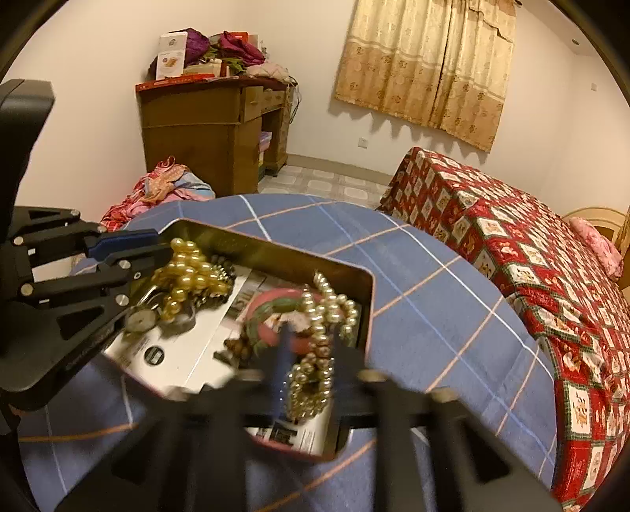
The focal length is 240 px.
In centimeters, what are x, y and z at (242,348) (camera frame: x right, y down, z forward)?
(-4.5, 5.6, 15.9)

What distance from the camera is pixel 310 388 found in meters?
0.126

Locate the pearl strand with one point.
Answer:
(323, 310)

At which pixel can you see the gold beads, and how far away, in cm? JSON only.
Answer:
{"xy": [189, 271], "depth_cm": 17.4}

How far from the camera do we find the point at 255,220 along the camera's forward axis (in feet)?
0.984

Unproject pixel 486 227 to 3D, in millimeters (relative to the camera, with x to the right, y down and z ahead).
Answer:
(450, -104, 479)

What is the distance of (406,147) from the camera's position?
6.114 feet

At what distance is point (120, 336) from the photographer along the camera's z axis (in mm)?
159

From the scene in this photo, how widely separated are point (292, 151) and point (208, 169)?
1.246 meters

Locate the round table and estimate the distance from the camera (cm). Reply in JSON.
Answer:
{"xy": [433, 307], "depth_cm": 23.8}

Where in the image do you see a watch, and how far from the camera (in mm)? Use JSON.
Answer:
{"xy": [142, 319], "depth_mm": 160}

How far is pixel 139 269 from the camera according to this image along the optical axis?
0.118m

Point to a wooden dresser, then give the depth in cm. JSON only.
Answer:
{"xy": [212, 130], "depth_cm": 91.4}

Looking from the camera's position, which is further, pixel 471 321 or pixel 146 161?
pixel 146 161

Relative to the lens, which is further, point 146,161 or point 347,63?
point 347,63

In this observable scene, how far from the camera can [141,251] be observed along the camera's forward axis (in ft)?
0.406

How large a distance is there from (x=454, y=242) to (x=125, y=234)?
75.8 centimetres

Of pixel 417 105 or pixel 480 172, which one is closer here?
pixel 480 172

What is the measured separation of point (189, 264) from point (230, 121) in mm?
988

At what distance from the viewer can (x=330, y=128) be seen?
1880 mm

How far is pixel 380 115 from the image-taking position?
1716 millimetres

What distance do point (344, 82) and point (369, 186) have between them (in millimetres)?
975

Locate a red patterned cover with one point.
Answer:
[551,252]
